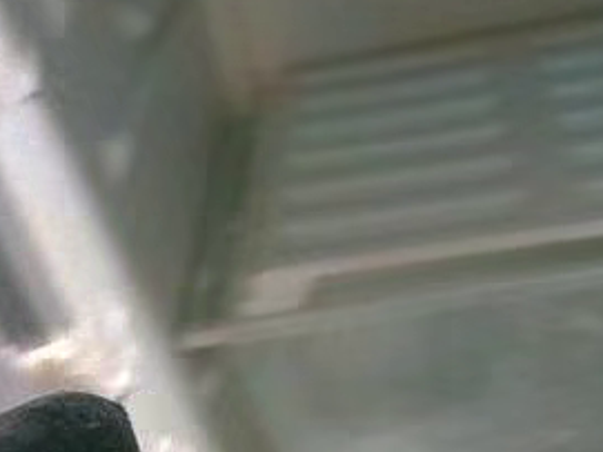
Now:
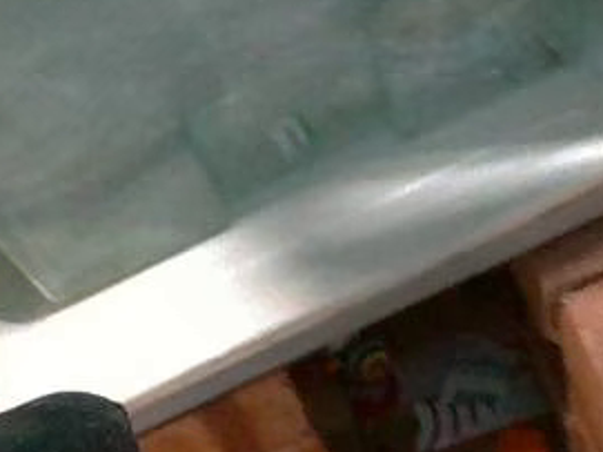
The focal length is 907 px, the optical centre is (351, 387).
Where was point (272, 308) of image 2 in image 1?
out of view
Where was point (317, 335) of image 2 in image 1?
out of view
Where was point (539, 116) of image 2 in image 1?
out of view
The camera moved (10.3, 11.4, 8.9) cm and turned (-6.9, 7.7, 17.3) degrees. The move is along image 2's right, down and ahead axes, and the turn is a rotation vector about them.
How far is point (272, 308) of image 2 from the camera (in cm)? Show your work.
Match in image 1: out of view, so can't triangulate
Depth by eye ≈ 47.7 cm
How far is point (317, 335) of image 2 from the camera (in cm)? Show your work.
Match in image 1: out of view, so can't triangulate
Depth by eye ≈ 48.0 cm
